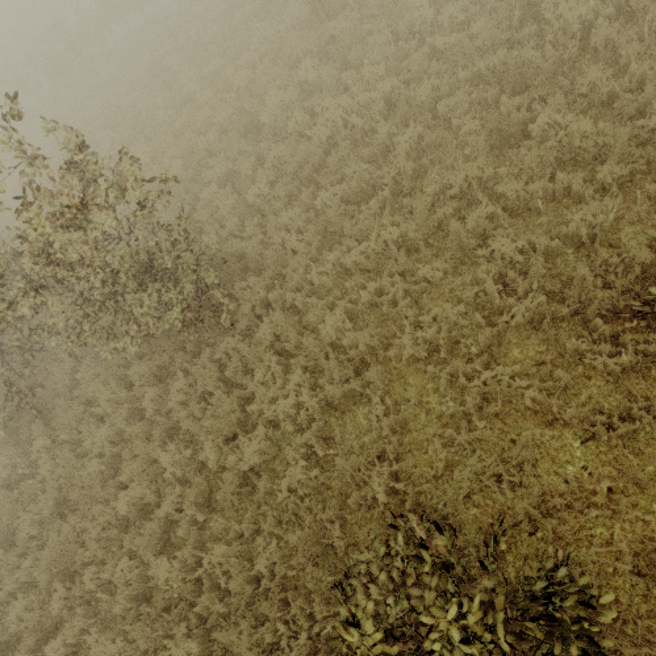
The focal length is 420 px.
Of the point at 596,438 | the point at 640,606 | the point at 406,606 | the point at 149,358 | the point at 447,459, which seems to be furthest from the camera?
the point at 149,358

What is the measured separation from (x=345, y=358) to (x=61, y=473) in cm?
588

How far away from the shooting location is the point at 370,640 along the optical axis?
269 cm

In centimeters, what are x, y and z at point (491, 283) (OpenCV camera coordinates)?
(208, -57, 549)

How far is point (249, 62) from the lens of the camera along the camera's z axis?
11.5 meters

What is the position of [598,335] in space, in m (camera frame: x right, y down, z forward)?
(3.08, 0.09, 4.94)

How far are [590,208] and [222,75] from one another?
1003 centimetres

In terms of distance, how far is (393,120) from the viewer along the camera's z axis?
7405 mm

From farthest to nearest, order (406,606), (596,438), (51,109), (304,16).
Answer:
(51,109) → (304,16) → (596,438) → (406,606)

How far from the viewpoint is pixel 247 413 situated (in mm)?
6854

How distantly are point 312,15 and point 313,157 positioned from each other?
14.8 feet

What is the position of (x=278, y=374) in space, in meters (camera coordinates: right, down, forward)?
(-0.80, 0.73, 6.58)

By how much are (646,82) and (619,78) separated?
0.50 meters

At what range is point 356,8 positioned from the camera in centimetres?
1048

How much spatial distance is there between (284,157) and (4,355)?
8.11 m

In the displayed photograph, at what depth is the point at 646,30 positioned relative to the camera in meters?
6.17

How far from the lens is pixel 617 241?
5439mm

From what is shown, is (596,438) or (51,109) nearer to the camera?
(596,438)

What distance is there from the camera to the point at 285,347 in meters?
6.58

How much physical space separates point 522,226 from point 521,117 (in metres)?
1.88

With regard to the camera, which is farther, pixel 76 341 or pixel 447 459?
pixel 76 341

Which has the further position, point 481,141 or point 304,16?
point 304,16

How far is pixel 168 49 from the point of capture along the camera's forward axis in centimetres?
1446
